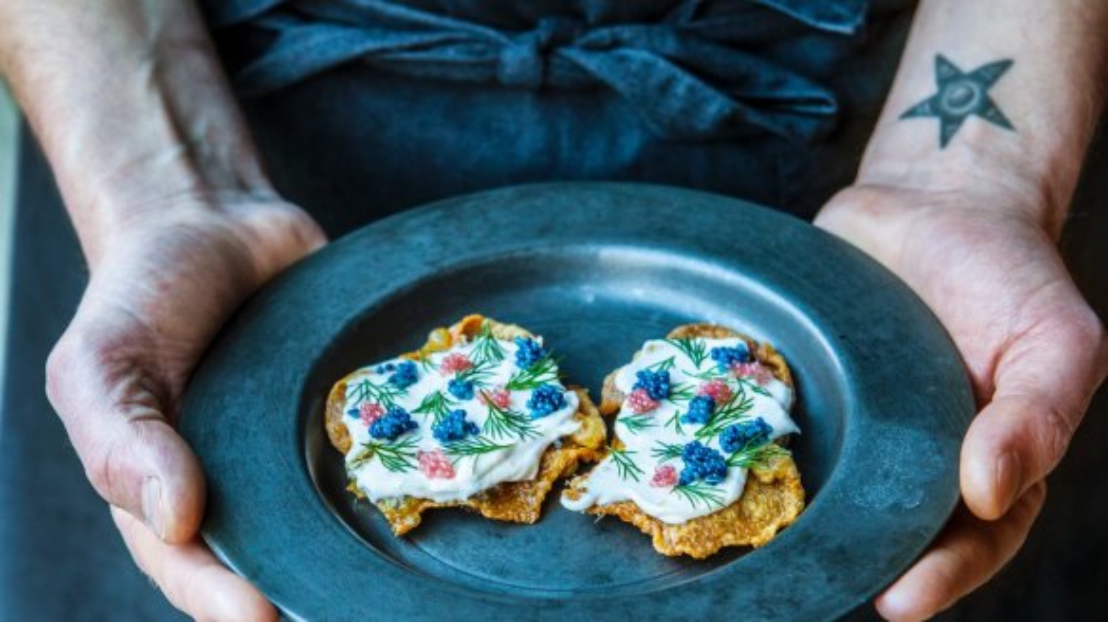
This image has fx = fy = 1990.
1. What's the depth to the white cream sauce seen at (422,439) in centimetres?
around 65.8 cm
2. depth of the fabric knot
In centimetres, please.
around 74.6 cm
